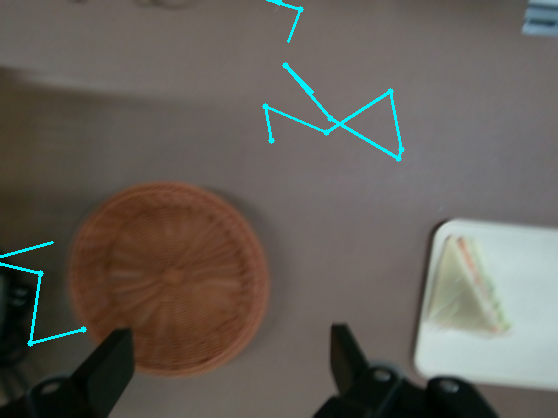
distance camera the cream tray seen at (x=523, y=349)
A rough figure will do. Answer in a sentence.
Along the camera's viewing axis, the cream tray seen at (x=523, y=349) is 0.56 metres out.
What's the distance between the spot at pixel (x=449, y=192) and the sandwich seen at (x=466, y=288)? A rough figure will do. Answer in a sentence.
The sandwich seen at (x=466, y=288) lies at a distance from the spot at pixel (x=449, y=192) of about 0.16 metres.
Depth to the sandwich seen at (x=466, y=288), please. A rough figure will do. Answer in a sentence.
The sandwich seen at (x=466, y=288) lies at roughly 0.54 metres from the camera.
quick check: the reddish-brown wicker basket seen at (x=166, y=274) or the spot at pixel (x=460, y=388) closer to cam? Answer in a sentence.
In this photo, of the reddish-brown wicker basket seen at (x=166, y=274) and the spot at pixel (x=460, y=388), the one closer to the camera is the spot at pixel (x=460, y=388).
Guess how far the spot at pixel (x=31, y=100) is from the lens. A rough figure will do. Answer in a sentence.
The depth of the spot at pixel (x=31, y=100) is 0.51 metres.
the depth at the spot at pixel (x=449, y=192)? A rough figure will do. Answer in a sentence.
The spot at pixel (x=449, y=192) sits 0.53 metres from the camera.
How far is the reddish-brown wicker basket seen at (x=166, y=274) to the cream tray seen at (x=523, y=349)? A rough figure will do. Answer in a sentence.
Taking depth into account, the reddish-brown wicker basket seen at (x=166, y=274) and the cream tray seen at (x=523, y=349) are 0.59 metres apart.
